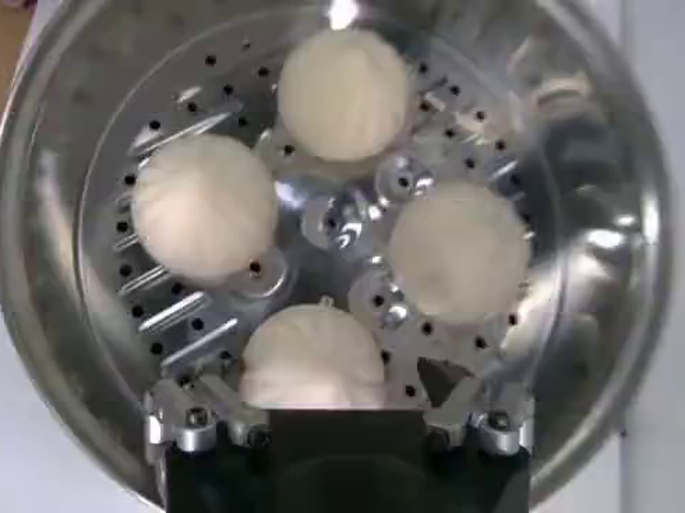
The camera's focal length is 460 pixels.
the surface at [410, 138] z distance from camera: 28.8 centimeters
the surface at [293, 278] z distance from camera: 26.1 centimeters
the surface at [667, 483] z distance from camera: 38.3 centimeters
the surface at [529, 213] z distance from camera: 28.8 centimeters
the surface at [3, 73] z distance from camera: 116.4 centimeters
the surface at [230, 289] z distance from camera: 25.3 centimeters
